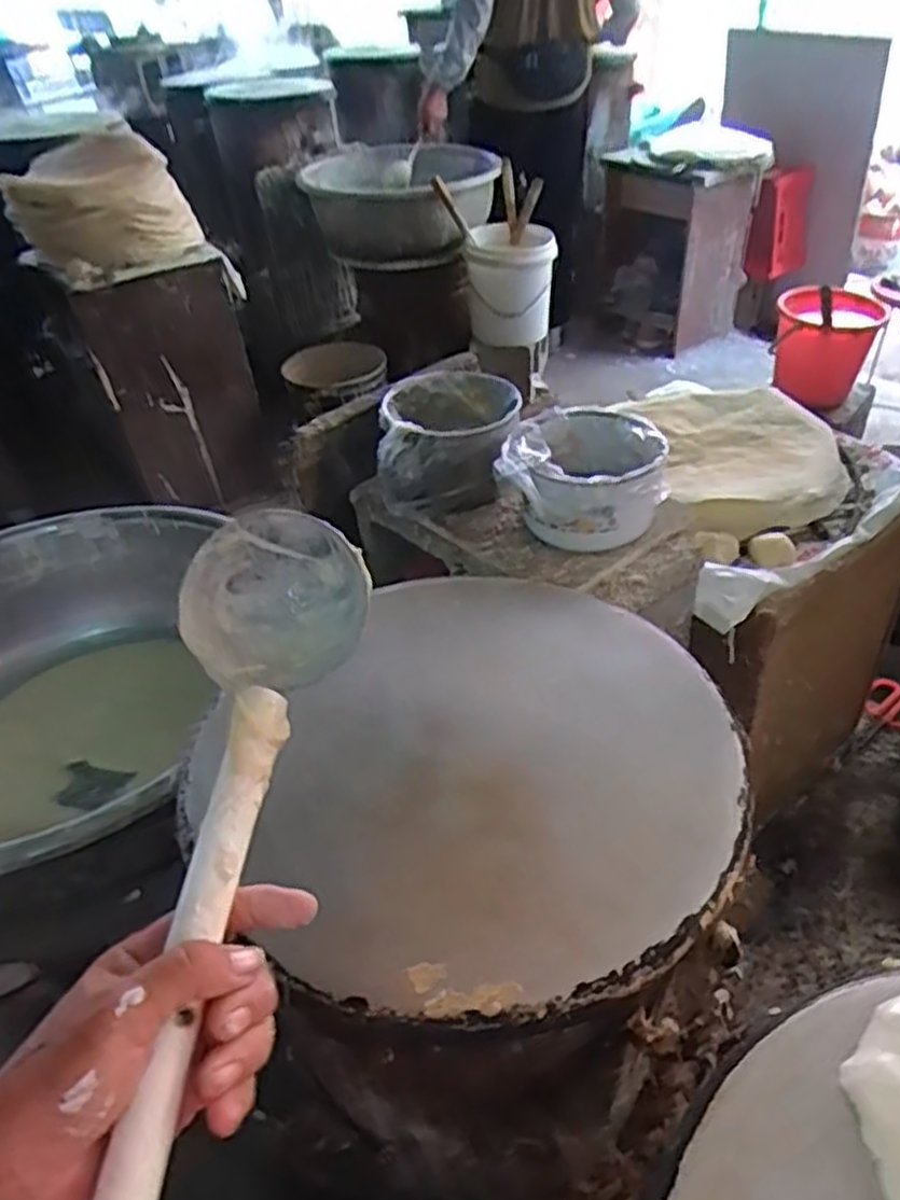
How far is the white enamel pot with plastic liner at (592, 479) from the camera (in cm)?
83.0
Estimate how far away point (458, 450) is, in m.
0.836
